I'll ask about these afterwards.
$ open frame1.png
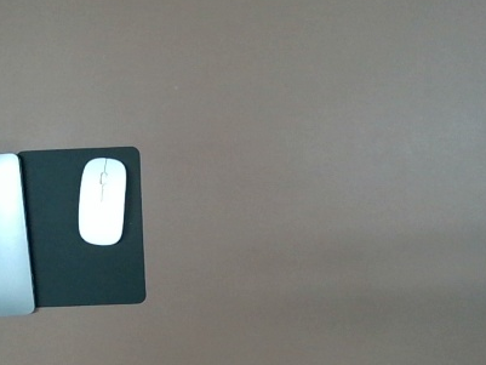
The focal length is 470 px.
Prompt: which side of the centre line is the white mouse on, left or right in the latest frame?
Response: Left.

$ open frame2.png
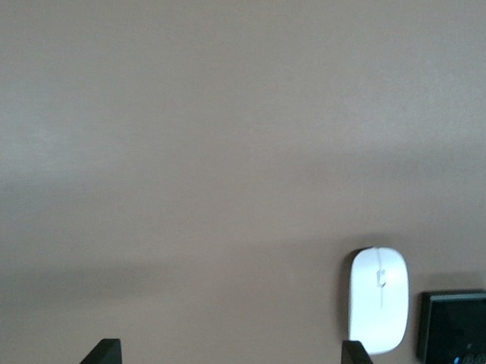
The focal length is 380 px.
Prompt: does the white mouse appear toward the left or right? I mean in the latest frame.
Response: Right.

